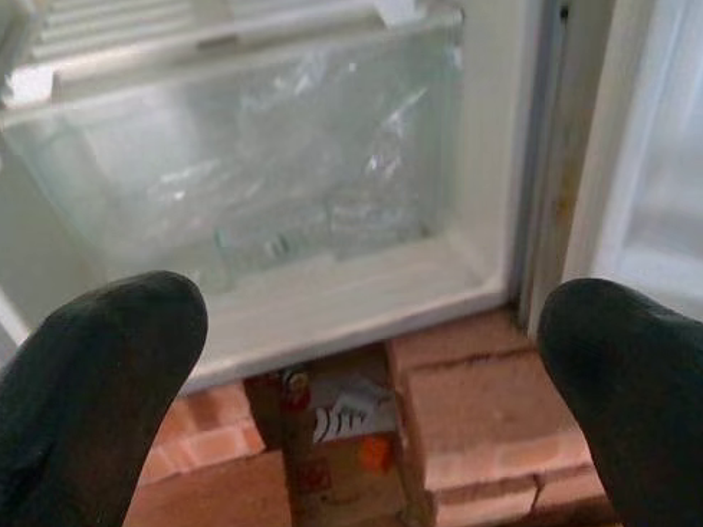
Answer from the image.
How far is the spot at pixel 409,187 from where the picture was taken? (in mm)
approximately 548 mm

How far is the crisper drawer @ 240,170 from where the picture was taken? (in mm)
approximately 493 mm

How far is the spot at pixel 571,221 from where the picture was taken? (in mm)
approximately 388 mm

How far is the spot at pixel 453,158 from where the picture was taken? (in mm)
approximately 534 mm

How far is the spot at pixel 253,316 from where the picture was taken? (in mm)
approximately 534 mm

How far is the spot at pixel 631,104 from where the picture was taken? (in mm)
approximately 282 mm

